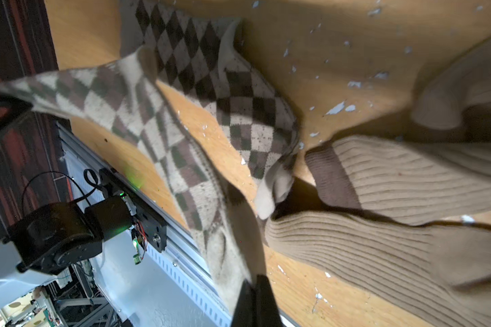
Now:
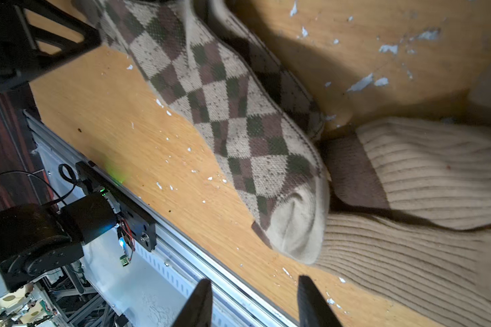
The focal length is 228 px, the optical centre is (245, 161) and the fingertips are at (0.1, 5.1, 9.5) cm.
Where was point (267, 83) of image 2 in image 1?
[265, 105]
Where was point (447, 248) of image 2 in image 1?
[406, 241]
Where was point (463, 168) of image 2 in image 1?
[408, 175]
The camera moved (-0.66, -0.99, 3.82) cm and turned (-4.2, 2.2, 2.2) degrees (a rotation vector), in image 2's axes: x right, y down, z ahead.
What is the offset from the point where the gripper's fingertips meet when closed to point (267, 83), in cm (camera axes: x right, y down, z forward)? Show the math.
Match in image 1: (265, 105)
Lens distortion: small
Corrected for the turn = (265, 105) rotated by (4.2, -2.2, -2.2) degrees = (254, 87)
Disparity in x = 254 − 267 = -13 px
Pixels from centre = 254 − 245 = 9 px
Depth = (focal length × move right − pixels from centre × move ahead) / disparity = (228 × (-0.66) − 9 × 3.82) / (-13) = (-150.48 − 34.38) / (-13) = -184.86 / (-13) = 14.2 cm
Right of the camera ≈ 1.4 cm
Down from the camera ≈ -4.6 cm
From the fingertips = (right, down, depth) − fingertips = (1.4, -4.6, 14.2) − (0.1, 5.1, 9.5) = (1.3, -9.7, 4.7) cm
Between the fingers? no
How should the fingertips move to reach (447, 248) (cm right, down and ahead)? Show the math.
Match in image 1: (406, 241)
Lens distortion: small
Corrected for the turn = (406, 241) rotated by (4.2, -2.2, -2.2) degrees = (392, 215)
Disparity in x = 392 − 447 = -55 px
Pixels from centre = 392 − 245 = 147 px
Depth = (focal length × move right − pixels from centre × move ahead) / disparity = (228 × (-0.66) − 147 × 3.82) / (-55) = (-150.48 − 561.54) / (-55) = -712.02 / (-55) = 12.9 cm
Right of the camera ≈ 11.5 cm
Down from the camera ≈ 4.6 cm
From the fingertips = (right, down, depth) − fingertips = (11.5, 4.6, 12.9) − (0.1, 5.1, 9.5) = (11.4, -0.5, 3.4) cm
Between the fingers? no
